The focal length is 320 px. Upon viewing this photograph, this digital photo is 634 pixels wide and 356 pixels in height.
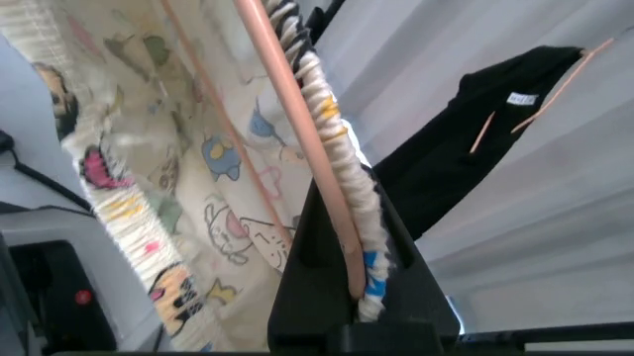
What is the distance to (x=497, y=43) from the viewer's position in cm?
103.8

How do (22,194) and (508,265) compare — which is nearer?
(22,194)

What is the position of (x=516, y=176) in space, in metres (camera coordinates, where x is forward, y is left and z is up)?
(1.071, -0.674, 0.003)

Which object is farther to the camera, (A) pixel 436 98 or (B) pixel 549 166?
(A) pixel 436 98

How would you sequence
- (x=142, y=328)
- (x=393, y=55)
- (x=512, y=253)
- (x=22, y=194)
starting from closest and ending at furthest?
(x=142, y=328) < (x=22, y=194) < (x=512, y=253) < (x=393, y=55)

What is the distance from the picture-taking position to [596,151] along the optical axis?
883 mm

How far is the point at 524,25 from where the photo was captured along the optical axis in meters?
0.96

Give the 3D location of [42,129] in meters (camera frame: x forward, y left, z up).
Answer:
(0.979, 0.850, 0.150)

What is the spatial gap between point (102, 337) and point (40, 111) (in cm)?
78.0

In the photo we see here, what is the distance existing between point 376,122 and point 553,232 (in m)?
0.87

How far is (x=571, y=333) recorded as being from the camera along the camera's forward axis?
102.8cm

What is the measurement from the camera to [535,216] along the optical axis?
1.06 meters

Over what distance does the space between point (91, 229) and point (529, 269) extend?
52.89 inches

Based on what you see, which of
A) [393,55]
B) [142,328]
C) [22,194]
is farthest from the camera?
[393,55]

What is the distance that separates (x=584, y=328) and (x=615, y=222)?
367 millimetres

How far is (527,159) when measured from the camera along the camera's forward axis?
103.0 centimetres

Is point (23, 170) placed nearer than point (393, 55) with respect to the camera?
Yes

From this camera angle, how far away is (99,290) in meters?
0.68

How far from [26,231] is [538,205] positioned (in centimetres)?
138.8

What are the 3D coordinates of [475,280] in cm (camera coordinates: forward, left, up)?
(130.9, -65.3, -42.4)

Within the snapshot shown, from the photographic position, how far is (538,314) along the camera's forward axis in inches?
44.70

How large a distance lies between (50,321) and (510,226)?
4.370ft

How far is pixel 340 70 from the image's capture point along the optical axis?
1.61 meters
